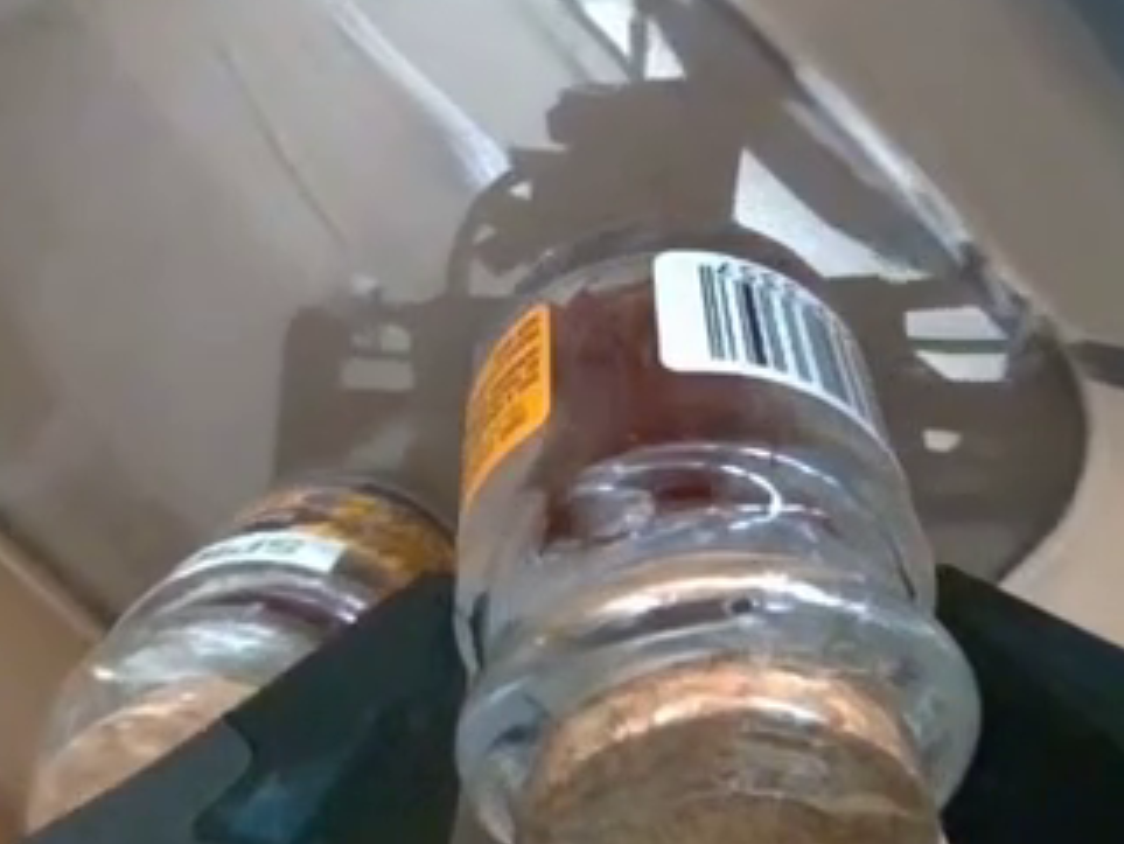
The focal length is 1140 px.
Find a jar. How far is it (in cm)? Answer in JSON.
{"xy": [716, 740], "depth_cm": 7.7}
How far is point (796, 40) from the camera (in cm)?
14.5
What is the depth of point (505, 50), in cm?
14.8
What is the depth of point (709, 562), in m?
0.082
